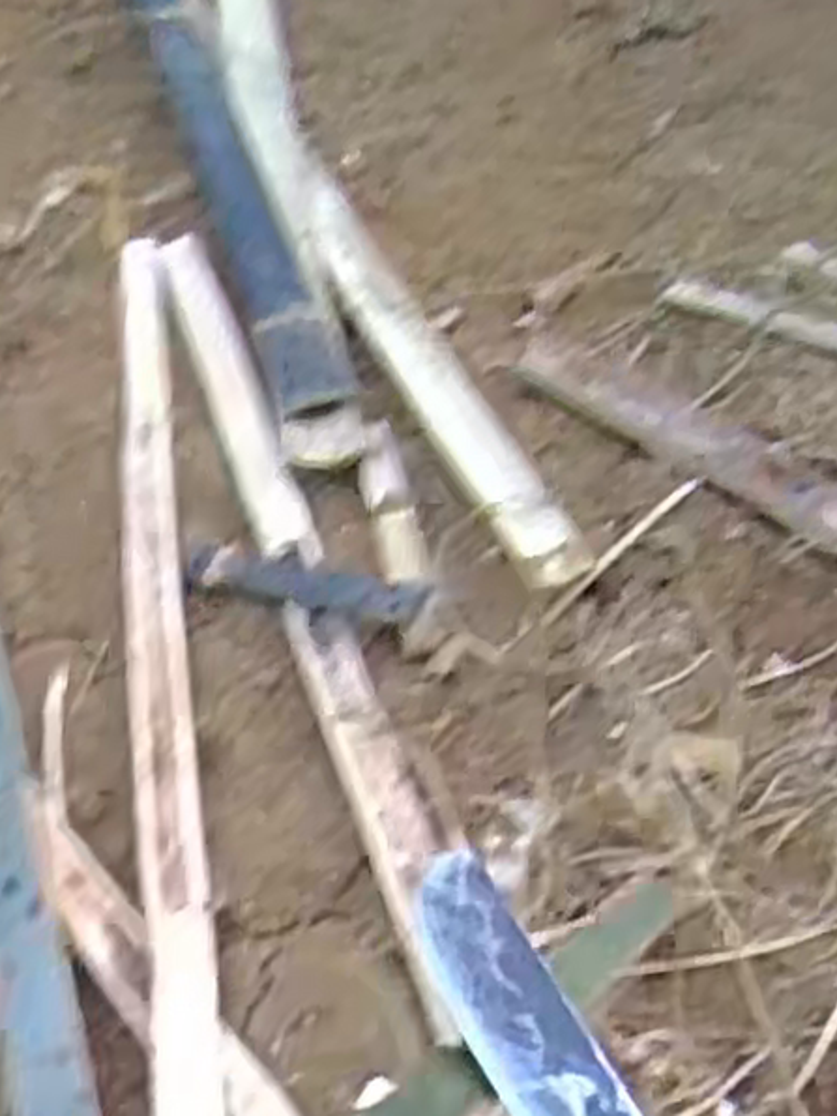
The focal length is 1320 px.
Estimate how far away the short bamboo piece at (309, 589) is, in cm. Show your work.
Edges: (186, 561), (425, 611)
Actual size ≈ 15.8 cm
Size in pixels = √((425 − 186)² + (611 − 561)²) = 244 px
Depth = focal length × actual size / size in pixels = 1320 × 15.8 / 244 = 85.5 cm
